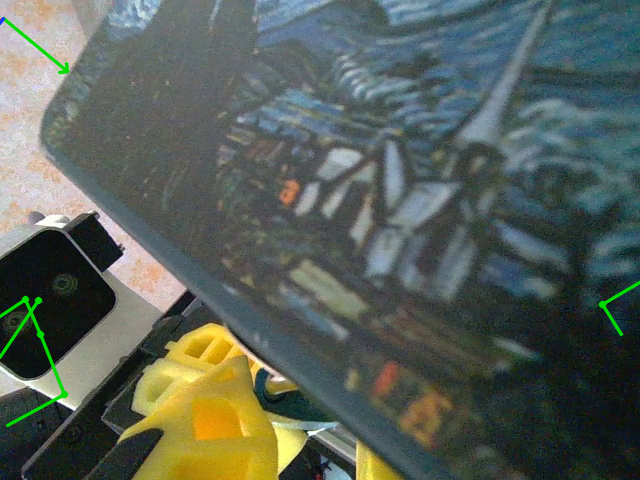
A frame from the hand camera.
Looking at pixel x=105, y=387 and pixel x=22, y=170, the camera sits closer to pixel x=105, y=387.
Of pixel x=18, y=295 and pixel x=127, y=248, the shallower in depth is pixel x=18, y=295.
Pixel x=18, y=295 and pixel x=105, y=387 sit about 45 mm from each other.
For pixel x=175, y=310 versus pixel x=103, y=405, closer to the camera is pixel x=103, y=405.
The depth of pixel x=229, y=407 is 70 mm.
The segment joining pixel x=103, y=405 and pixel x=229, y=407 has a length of 105 mm.
